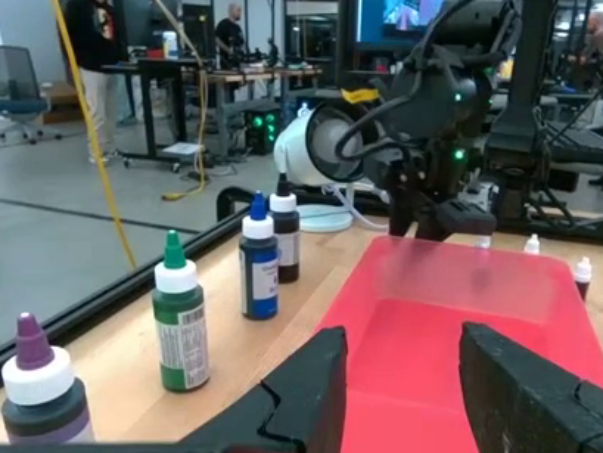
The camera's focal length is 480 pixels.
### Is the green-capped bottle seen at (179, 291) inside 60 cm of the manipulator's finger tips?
Yes

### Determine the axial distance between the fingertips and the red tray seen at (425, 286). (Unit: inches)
It's 13.4 in.

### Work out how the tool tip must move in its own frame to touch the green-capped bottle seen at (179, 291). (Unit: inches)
Shift 5.1 in left, 3.0 in down and 7.6 in forward.

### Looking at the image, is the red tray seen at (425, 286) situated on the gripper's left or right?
The red tray seen at (425, 286)? right.

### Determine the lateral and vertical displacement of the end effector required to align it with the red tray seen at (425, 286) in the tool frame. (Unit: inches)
The in-plane displacement from the gripper axis to the red tray seen at (425, 286) amounts to 2.3 in right and 5.4 in down.

